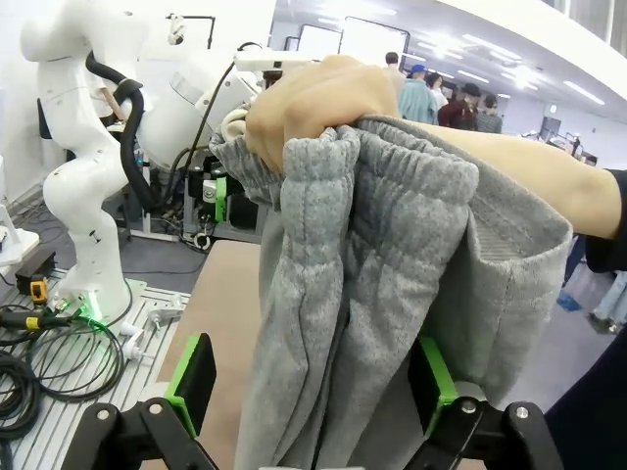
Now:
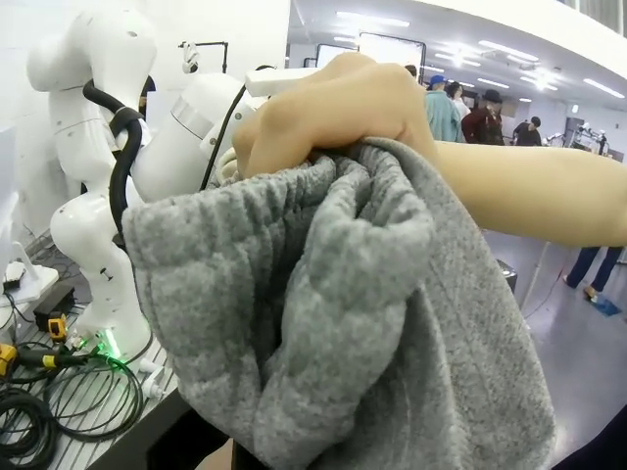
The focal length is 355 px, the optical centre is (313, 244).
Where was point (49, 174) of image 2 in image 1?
[27, 139]
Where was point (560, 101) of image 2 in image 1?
[539, 100]
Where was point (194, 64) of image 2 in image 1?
[180, 36]
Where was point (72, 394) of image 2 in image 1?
[54, 355]
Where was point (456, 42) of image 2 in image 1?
[440, 34]
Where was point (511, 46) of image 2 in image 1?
[495, 43]
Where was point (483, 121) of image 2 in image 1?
[459, 113]
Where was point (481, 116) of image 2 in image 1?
[458, 107]
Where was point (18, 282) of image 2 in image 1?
[1, 245]
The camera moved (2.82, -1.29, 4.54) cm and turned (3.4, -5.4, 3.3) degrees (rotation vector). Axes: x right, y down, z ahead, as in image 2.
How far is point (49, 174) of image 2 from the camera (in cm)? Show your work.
Match in image 1: (27, 139)
Lens distortion: too large to triangulate
Depth by eye ≈ 255.2 cm
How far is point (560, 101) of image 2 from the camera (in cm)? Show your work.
Match in image 1: (539, 100)
Lens distortion: too large to triangulate
Depth by eye ≈ 527.8 cm
